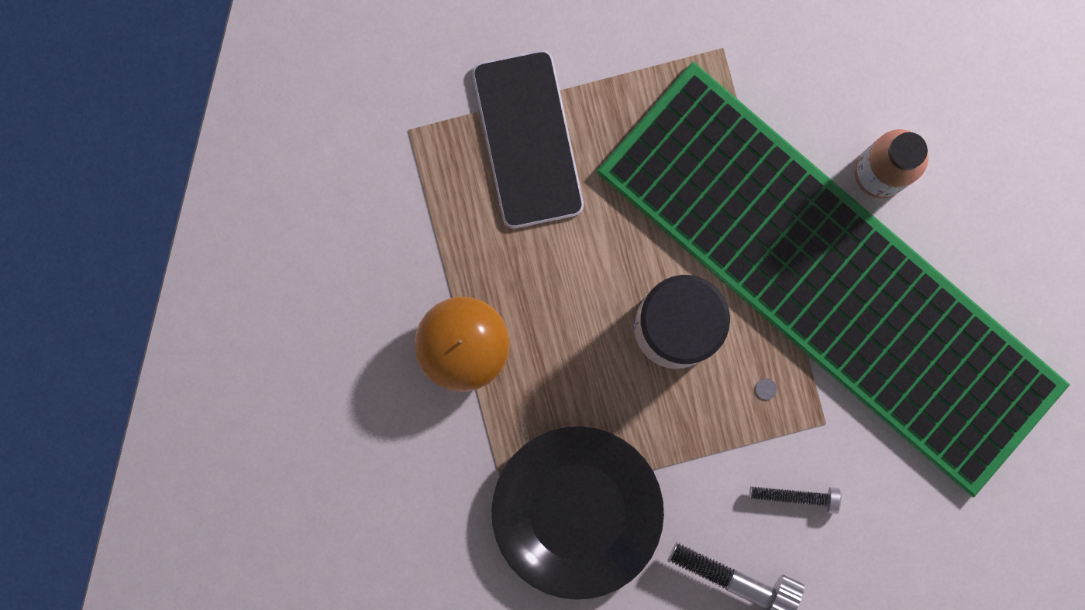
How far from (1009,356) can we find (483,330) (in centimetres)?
46.0

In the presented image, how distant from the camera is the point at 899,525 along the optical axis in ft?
5.67

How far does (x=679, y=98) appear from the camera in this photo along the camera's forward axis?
5.693 ft

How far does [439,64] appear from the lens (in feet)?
5.76

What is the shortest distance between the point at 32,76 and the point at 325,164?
3.226ft

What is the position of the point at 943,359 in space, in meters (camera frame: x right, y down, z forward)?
(0.349, 0.047, 1.720)

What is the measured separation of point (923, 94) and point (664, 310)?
0.33 metres

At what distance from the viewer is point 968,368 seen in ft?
5.64

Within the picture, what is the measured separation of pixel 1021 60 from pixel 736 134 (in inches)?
10.43

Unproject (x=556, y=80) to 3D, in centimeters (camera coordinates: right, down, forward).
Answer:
(1.3, -19.8, 174.5)

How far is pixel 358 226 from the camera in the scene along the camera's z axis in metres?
1.74

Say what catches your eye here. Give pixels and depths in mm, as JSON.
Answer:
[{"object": "bottle", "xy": [891, 163], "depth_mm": 1637}, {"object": "phone", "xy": [528, 139], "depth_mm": 1741}]

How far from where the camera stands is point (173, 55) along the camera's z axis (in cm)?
259.3

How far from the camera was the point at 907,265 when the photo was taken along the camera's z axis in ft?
5.66

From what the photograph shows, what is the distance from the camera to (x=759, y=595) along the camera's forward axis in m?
1.69
